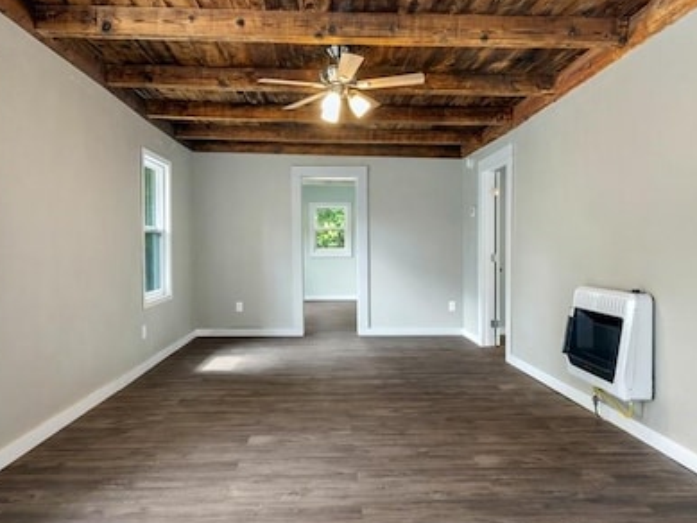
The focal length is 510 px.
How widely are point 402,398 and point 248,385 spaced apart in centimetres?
123

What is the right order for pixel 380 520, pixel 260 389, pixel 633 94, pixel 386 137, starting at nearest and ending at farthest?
pixel 380 520 → pixel 633 94 → pixel 260 389 → pixel 386 137

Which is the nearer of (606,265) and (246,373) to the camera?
(606,265)

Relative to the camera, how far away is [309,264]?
10.0 meters

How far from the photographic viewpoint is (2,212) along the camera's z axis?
2.46 meters

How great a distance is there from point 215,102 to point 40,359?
9.11 ft

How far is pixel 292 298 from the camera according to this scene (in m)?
6.22

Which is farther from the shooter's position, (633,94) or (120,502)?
(633,94)

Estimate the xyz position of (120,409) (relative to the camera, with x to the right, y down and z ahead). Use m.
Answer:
(-1.57, 1.01, 3.43)

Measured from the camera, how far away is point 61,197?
303cm

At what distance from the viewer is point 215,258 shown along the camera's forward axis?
20.2ft

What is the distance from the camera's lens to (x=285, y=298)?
622 centimetres

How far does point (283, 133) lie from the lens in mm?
5464

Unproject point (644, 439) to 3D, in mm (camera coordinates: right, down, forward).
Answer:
(1669, 1009, 2941)

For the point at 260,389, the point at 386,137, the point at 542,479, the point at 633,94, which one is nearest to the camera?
the point at 542,479

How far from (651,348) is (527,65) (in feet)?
7.15

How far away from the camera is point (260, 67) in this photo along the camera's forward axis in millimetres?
3768

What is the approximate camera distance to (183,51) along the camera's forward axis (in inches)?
135

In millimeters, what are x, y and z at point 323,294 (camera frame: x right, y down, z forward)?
(-526, 656, 10083)

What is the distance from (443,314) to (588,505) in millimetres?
4175

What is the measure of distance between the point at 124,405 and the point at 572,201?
351cm

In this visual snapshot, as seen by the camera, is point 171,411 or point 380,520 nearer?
point 380,520

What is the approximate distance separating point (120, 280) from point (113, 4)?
2051mm
